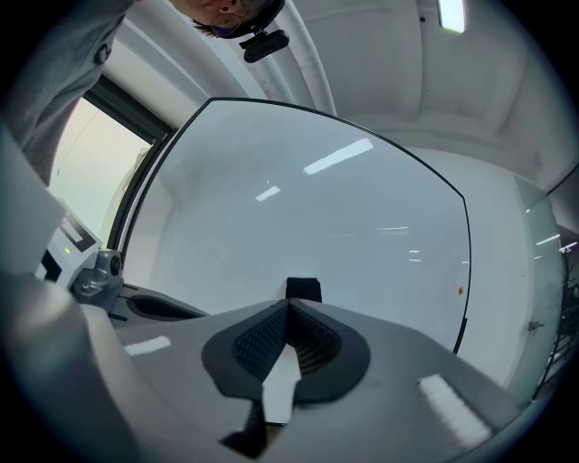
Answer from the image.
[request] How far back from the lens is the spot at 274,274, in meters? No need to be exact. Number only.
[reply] 0.25
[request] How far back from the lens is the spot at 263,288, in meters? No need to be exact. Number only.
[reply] 0.24
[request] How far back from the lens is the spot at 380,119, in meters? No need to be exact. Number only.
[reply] 1.22
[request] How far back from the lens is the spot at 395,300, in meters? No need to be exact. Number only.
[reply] 0.26
